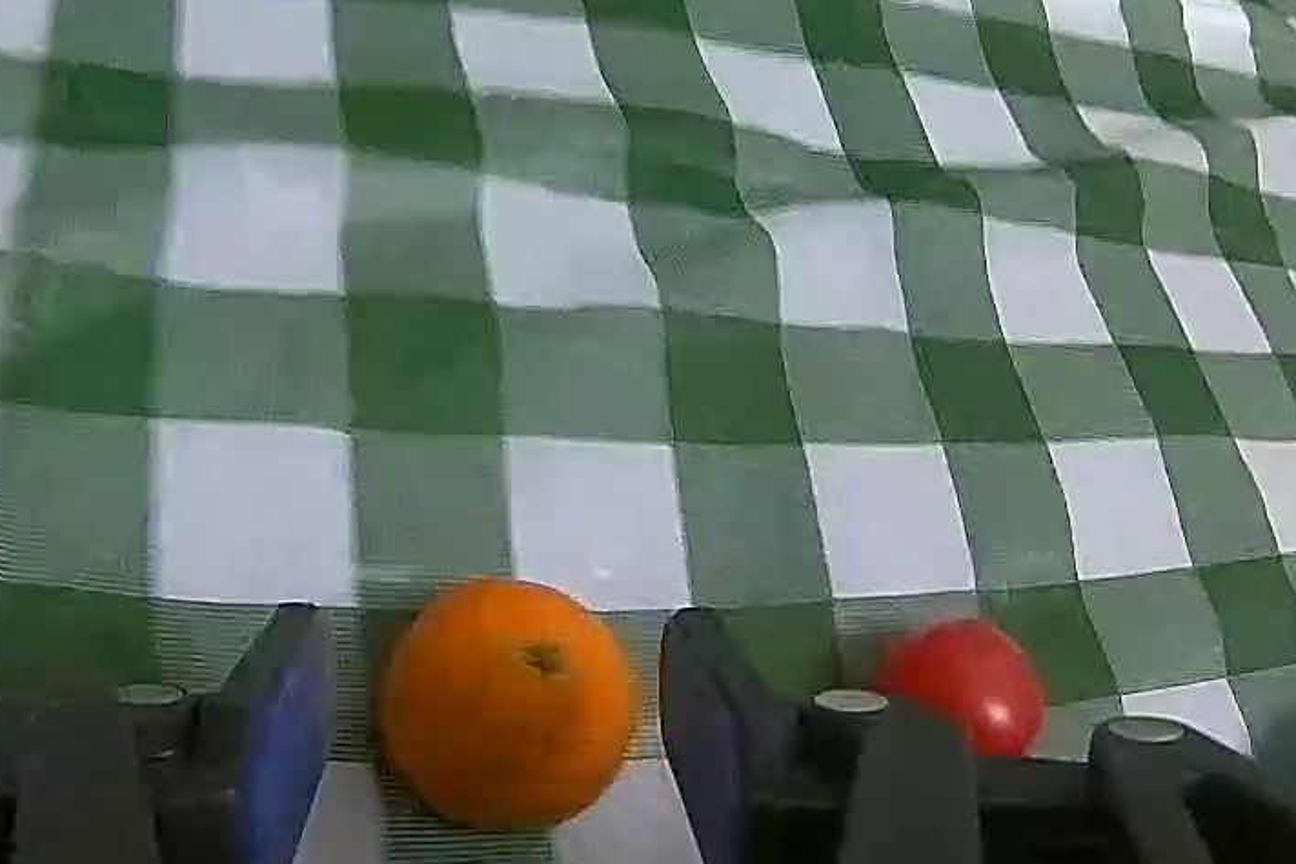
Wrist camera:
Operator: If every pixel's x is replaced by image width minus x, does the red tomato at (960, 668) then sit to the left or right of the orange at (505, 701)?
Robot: Left.
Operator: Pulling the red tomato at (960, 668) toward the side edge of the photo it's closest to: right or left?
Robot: Right.
